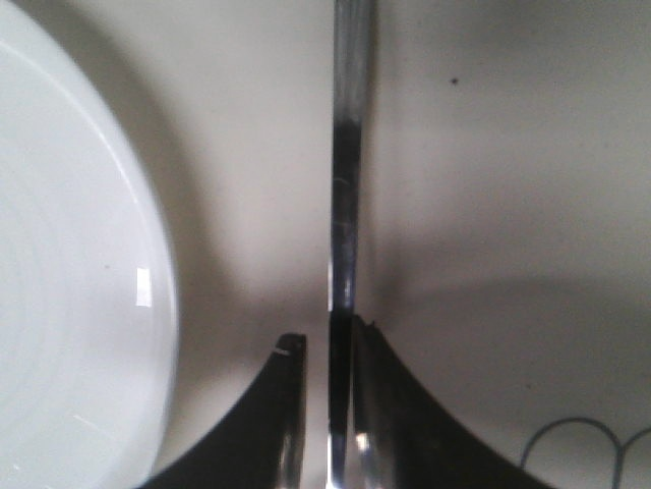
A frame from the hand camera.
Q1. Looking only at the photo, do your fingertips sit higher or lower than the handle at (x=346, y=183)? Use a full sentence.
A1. The fingertips are lower in the photo.

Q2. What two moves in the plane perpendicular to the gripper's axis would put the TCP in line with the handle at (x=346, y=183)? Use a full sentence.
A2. The alignment correction needed for the handle at (x=346, y=183) in gripper coordinates is 0.3 cm to the right and 3.7 cm up.

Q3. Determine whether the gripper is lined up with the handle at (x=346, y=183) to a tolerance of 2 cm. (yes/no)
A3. no

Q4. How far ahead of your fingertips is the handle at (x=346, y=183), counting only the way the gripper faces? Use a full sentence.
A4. The forward offset of the handle at (x=346, y=183) from the gripper's fingertips along the gripper's pointing direction is 2.8 cm.

